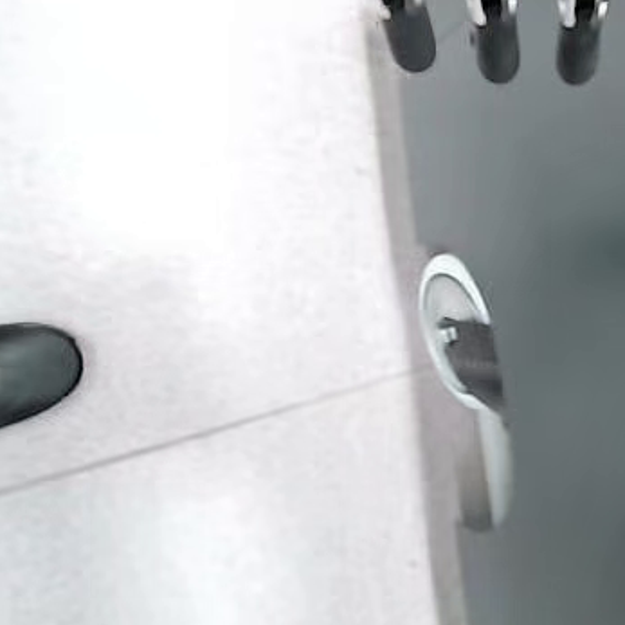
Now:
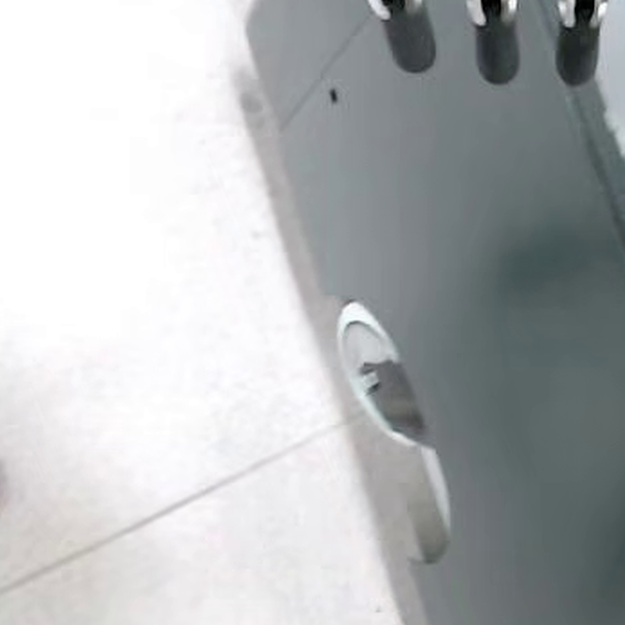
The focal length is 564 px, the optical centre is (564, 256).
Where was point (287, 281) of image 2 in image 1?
[380, 223]
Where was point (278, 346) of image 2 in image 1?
[362, 285]
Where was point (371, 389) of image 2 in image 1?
[447, 345]
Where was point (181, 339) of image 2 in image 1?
[275, 260]
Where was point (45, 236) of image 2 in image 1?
[168, 137]
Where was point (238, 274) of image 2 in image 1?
[337, 207]
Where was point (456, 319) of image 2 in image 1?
[565, 289]
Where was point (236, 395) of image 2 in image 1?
[317, 325]
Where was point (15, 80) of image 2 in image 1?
out of view
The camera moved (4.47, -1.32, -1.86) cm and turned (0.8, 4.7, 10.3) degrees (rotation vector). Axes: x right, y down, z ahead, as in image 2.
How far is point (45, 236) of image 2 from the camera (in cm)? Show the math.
Same point in image 1: (168, 137)
Lens distortion: small
Corrected for the turn = (168, 137) rotated by (-0.8, -4.7, -10.3) degrees = (80, 219)
Disparity in x = 80 - 45 = 35 px
Pixels from centre = 80 - 564 = -484 px
Depth = (focal length * move right - pixels from centre * move ahead) / disparity = (564 * 4.47 - (-484) * (-1.86)) / 35 = (2521.08 - 900.24) / 35 = 1620.84 / 35 = 46.3 cm
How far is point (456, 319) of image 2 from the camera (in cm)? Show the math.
Same point in image 1: (565, 289)
Lens distortion: small
Corrected for the turn = (565, 289) rotated by (-0.8, -4.7, -10.3) degrees = (525, 300)
Disparity in x = 525 - 456 = 69 px
Pixels from centre = 525 - 564 = -39 px
Depth = (focal length * move right - pixels from centre * move ahead) / disparity = (564 * 4.47 - (-39) * (-1.86)) / 69 = (2521.08 - 72.54) / 69 = 2448.54 / 69 = 35.5 cm
